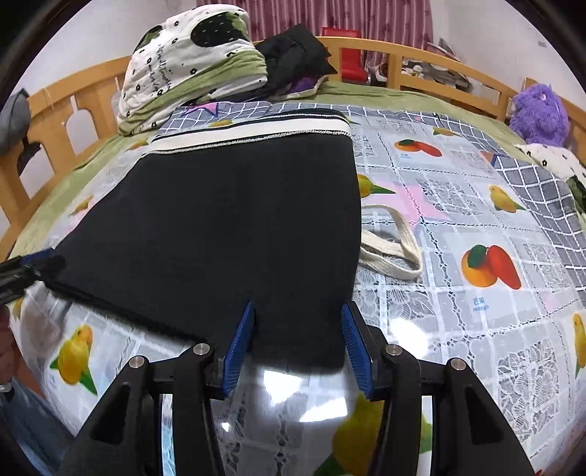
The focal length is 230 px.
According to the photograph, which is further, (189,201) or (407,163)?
(407,163)

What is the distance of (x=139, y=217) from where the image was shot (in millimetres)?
177

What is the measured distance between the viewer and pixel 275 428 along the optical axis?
0.310ft

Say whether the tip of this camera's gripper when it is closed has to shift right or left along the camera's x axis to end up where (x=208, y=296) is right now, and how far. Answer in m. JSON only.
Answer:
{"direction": "left", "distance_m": 0.056}

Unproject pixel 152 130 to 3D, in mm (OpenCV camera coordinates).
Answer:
(-508, -418, 593)

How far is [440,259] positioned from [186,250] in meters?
0.205

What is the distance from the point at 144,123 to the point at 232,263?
2.682 feet

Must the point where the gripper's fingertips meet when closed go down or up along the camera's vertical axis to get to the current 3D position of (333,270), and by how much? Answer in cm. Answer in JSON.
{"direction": "up", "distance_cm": 2.4}

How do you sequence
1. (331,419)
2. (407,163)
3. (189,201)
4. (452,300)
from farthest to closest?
(407,163), (189,201), (452,300), (331,419)

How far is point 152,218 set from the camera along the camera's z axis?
0.173 meters

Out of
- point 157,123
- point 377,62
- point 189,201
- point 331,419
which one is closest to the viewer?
point 331,419

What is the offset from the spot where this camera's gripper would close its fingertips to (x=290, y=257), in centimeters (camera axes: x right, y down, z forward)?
(-0.5, -3.1, 1.0)

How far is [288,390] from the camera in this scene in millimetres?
110

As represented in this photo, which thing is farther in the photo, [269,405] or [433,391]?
[269,405]

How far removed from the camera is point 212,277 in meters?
0.136

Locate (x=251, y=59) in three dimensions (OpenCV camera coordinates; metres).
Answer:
(-0.138, -0.576, 0.495)

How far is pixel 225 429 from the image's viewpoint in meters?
0.093

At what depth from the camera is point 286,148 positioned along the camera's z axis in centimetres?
19.4

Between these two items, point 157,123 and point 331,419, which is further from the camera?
point 157,123

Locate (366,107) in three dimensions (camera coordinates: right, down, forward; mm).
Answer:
(193, -399, 522)

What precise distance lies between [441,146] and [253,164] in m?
0.354

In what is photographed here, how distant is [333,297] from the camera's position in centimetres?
12.6

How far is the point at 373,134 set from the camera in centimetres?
34.8

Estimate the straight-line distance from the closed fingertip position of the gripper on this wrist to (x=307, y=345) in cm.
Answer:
2.1

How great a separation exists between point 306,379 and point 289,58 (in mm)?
808

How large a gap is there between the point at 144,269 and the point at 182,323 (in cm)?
5.8

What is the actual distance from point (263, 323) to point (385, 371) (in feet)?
0.240
